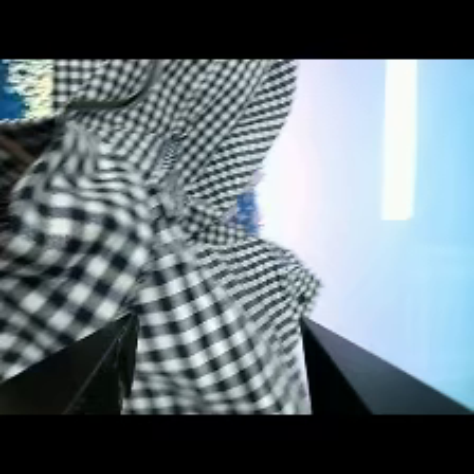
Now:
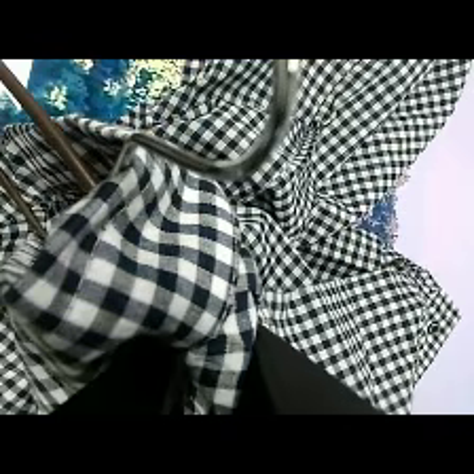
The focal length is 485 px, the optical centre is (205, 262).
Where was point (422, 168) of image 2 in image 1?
[265, 160]
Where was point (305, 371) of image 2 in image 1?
on the gripper
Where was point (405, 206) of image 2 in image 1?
[257, 193]
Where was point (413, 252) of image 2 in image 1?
[271, 230]
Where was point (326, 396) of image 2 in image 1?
on the gripper
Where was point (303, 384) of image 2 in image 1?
on the gripper
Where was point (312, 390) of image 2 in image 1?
on the gripper
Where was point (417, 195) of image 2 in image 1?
[266, 183]
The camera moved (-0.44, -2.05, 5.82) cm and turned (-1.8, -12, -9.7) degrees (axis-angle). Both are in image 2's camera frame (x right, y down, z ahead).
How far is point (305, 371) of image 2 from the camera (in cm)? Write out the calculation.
In image 1: it moves with the camera, so can't triangulate
Estimated depth ≈ 11.0 cm
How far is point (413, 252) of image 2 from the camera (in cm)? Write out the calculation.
In image 1: (271, 230)
Lens distortion: small
Corrected for the turn = (271, 230) rotated by (1.8, 12, 9.7) degrees = (385, 234)
Parallax in x = 385 - 413 = -28 px
Pixels from centre = 385 - 205 = 180 px
Depth = (focal length · move right - pixels from centre · move ahead) / parallax = (485 · (-0.44) - 180 · 5.82) / (-28) = (-213.4 - 1047.6) / (-28) = -1261 / (-28) = 45.0 cm
